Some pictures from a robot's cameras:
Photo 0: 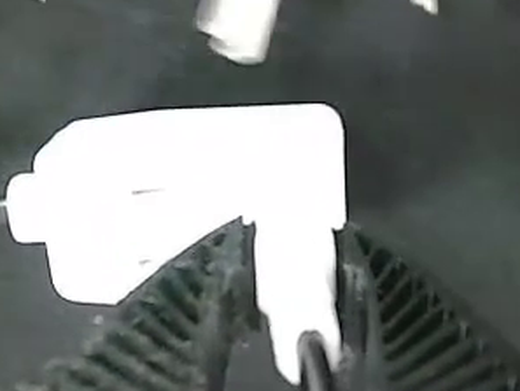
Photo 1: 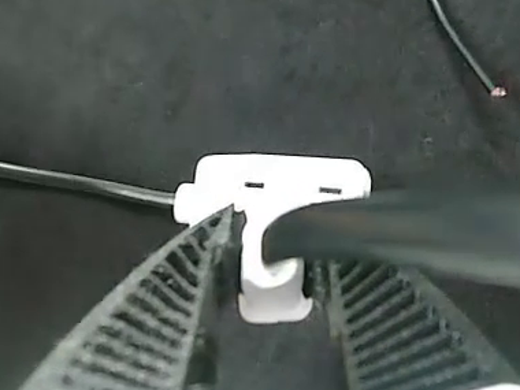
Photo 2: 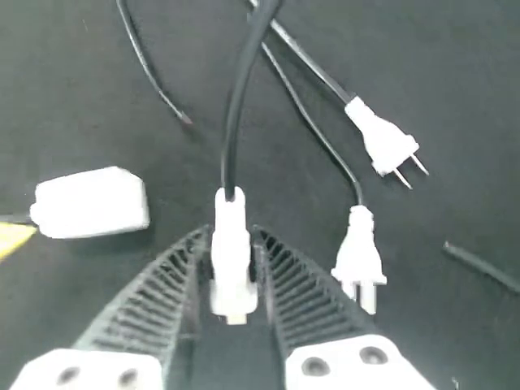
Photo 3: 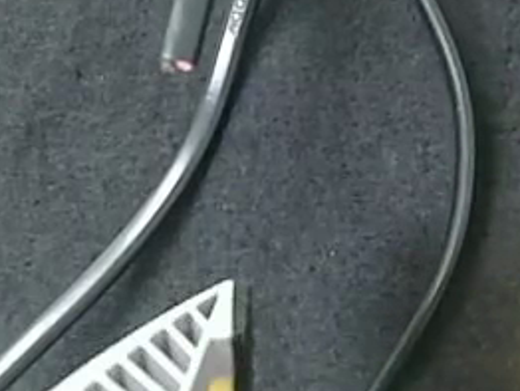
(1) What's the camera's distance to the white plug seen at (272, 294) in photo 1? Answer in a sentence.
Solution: The estimated depth of the white plug seen at (272, 294) in photo 1 from the camera is 12.3cm.
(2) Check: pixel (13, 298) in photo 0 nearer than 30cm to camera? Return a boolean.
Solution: true
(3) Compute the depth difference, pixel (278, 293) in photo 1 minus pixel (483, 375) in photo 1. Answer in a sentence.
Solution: The front-to-back separation from pixel (483, 375) in photo 1 back to pixel (278, 293) in photo 1 is 3.7cm.
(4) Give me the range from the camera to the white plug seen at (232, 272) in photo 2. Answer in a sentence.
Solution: The white plug seen at (232, 272) in photo 2 has a depth from the camera of 12.0cm.
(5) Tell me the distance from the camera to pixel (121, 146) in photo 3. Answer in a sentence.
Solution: From the look of it, pixel (121, 146) in photo 3 is 16.1cm from the camera.
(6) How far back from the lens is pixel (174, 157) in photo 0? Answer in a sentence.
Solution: The distance between the lens and pixel (174, 157) in photo 0 is 13.5cm.
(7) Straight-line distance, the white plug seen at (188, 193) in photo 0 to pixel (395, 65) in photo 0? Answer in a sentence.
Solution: Going straight from the white plug seen at (188, 193) in photo 0 to pixel (395, 65) in photo 0 covers 4.3cm.
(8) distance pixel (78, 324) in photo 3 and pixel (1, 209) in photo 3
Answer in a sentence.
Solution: Between pixel (78, 324) in photo 3 and pixel (1, 209) in photo 3, the distance is 2.6cm.
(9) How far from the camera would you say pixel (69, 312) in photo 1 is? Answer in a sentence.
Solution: The estimated depth of pixel (69, 312) in photo 1 from the camera is 19.8cm.
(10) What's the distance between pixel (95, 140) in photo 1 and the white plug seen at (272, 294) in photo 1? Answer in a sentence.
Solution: Taking depth into account, pixel (95, 140) in photo 1 and the white plug seen at (272, 294) in photo 1 are 10.3cm apart.
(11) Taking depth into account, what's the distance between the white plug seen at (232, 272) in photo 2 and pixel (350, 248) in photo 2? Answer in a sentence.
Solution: The vector from the white plug seen at (232, 272) in photo 2 to pixel (350, 248) in photo 2 has a length of 9.0cm.
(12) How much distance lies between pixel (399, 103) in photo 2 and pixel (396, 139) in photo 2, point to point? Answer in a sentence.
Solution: The straight-line distance between pixel (399, 103) in photo 2 and pixel (396, 139) in photo 2 is 2.8cm.
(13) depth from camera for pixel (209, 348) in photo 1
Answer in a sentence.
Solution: The distance from the camera to pixel (209, 348) in photo 1 is 10.5cm.
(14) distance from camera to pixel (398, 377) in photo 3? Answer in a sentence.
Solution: From the lens, pixel (398, 377) in photo 3 is about 14.6cm away.
